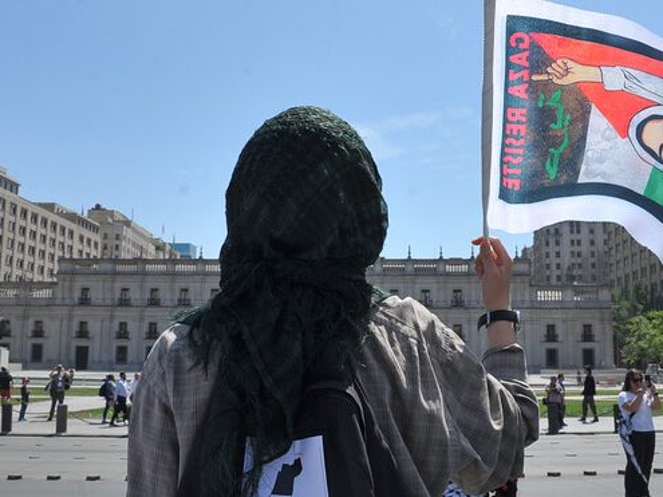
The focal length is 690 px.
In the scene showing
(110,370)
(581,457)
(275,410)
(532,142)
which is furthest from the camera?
(110,370)

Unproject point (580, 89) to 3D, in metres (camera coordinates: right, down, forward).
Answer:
(1.82, -1.16, 5.00)

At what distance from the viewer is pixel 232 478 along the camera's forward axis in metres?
1.44

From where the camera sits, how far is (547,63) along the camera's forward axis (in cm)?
496

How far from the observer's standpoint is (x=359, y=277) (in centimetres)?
170

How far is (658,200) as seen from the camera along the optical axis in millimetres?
4696

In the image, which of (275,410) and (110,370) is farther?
(110,370)

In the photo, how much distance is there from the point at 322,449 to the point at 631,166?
13.4 feet

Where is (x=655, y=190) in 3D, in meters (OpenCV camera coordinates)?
(2.24, -0.40, 4.70)

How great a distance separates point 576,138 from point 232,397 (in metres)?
4.09

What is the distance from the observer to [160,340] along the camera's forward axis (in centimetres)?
167

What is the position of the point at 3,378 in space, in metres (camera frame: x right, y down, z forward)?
(-11.90, 4.72, 25.64)

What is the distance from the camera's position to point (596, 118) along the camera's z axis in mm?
4935

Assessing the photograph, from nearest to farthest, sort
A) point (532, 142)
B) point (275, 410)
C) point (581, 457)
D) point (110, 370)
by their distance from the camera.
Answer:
point (275, 410) < point (532, 142) < point (581, 457) < point (110, 370)

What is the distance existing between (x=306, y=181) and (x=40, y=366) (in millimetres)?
87235

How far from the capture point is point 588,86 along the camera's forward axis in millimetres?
4995

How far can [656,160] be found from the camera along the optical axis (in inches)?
189

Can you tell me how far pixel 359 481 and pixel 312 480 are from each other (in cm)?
10

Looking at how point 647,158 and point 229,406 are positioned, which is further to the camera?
point 647,158

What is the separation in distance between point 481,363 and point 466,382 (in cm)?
10

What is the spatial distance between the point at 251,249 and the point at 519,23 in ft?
12.7

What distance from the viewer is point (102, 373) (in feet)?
240

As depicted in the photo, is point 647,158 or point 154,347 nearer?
point 154,347
